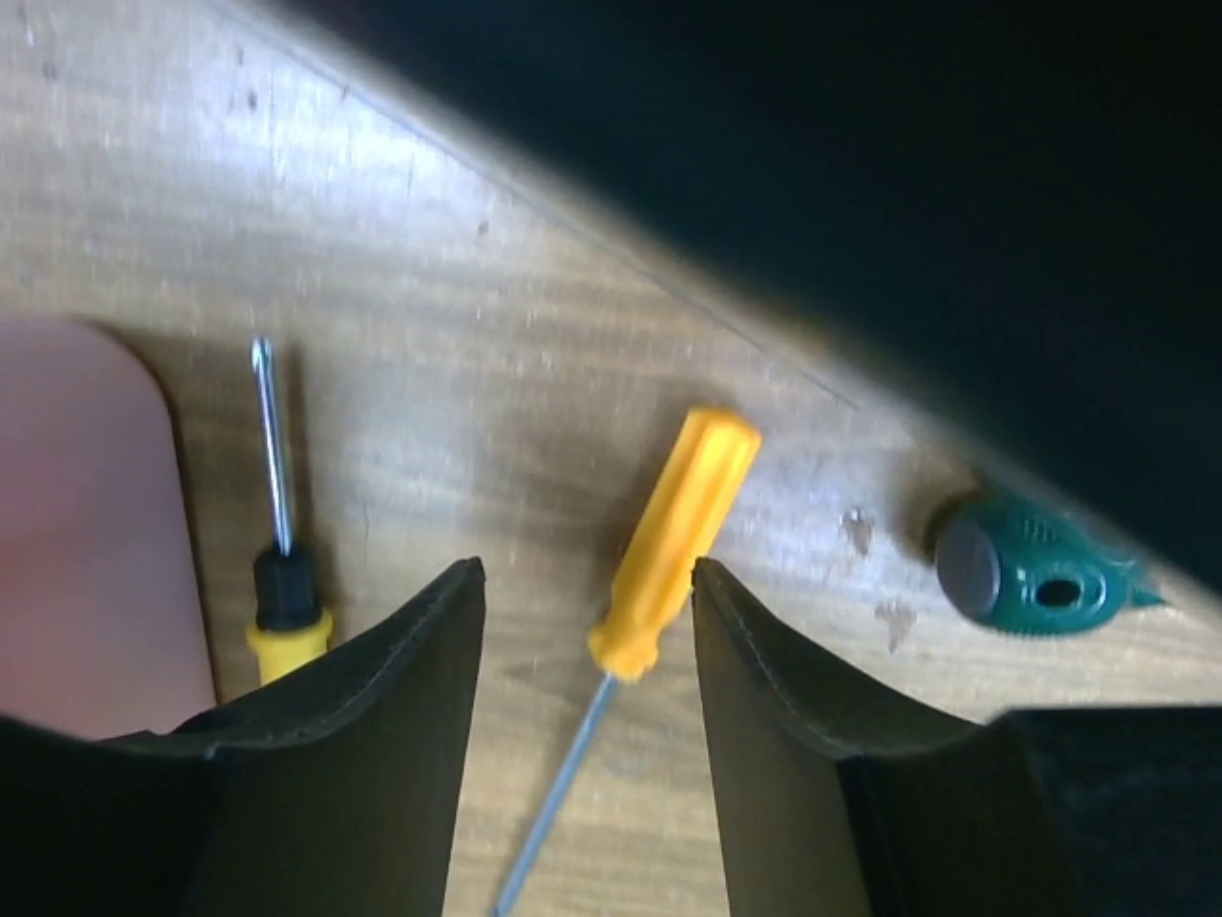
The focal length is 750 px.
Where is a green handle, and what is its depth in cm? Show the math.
Pixel: (1022, 570)
Endpoints: (1015, 635), (1072, 523)
Apparent size = √((1072 - 1015)² + (635 - 523)²) = 126 px
True size ≈ 2.7 cm
Depth = focal length · true size / apparent size = 750 · 2.7 / 126 = 16.1 cm
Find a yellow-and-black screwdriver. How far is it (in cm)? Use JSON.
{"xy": [283, 575], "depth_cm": 17.1}
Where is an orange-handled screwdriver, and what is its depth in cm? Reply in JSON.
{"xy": [674, 545], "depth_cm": 16.8}
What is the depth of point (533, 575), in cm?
18.7
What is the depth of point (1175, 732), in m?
0.033
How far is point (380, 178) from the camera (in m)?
0.158
